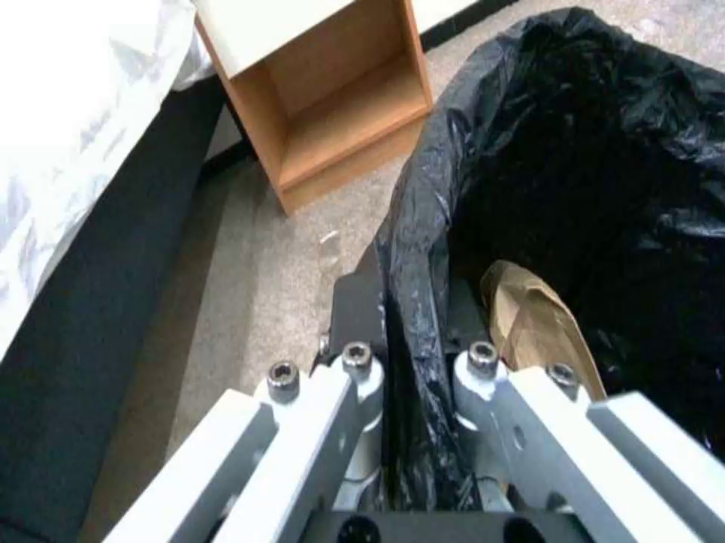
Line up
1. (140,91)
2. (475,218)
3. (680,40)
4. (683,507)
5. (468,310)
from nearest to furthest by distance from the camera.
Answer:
(683,507)
(468,310)
(475,218)
(140,91)
(680,40)

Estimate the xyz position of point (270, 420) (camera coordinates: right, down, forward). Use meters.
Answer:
(-0.020, 0.026, 0.084)

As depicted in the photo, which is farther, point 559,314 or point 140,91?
point 140,91

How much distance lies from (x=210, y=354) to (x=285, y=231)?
27.3 centimetres

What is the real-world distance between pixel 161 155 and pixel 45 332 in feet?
1.14

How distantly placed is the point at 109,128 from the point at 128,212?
0.10m

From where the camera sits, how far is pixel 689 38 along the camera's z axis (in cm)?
71.7

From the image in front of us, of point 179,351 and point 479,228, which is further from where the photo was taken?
point 179,351

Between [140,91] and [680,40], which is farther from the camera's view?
[680,40]

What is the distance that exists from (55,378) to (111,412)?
0.07 m

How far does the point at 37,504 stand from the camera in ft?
1.09

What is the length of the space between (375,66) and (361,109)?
190 millimetres

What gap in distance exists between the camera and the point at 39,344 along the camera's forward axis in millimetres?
367

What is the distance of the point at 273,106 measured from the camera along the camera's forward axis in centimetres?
100.5

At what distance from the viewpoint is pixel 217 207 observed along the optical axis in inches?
43.85

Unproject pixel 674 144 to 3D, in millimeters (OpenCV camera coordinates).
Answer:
(141, -42, 165)

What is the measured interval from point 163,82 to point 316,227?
371mm

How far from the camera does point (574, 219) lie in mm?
198

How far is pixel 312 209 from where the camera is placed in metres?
0.90

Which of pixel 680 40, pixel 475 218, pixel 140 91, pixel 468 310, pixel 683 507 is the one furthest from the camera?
pixel 680 40

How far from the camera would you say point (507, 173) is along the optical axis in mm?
175

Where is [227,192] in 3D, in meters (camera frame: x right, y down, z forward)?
(-0.412, -0.179, 1.140)

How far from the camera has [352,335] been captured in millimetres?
99
